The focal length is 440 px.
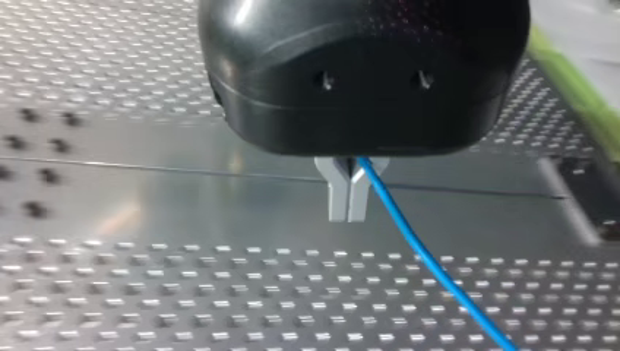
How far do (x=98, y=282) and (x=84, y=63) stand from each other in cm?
22.6

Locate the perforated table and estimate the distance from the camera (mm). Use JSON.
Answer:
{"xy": [145, 291], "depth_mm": 265}

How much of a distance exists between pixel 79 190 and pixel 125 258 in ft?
0.215

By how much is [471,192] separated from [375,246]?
113 millimetres

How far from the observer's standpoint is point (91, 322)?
9.75 inches

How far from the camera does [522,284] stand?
0.320 meters

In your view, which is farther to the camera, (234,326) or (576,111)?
(576,111)

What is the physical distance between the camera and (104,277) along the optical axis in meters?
0.267

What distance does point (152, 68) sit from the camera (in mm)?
409

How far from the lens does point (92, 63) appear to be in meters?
0.398

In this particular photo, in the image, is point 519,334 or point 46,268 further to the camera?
point 519,334

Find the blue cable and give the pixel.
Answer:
(427, 259)

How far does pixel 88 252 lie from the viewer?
10.85 inches

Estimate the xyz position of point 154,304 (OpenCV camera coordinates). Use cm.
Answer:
(-9.4, 6.8, 26.1)

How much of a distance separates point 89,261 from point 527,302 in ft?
0.949

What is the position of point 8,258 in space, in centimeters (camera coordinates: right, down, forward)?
(-18.2, 4.1, 26.3)

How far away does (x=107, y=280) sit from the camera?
0.873 feet

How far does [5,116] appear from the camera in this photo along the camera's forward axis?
33.7 cm

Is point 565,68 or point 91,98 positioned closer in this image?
point 91,98
